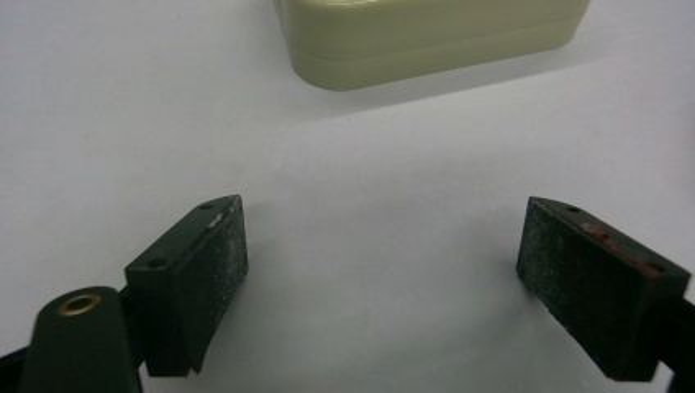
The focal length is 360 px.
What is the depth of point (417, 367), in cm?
8.8
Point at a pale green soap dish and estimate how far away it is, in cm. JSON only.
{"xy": [363, 43], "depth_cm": 12.0}
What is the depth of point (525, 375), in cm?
8.7
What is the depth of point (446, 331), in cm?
9.2
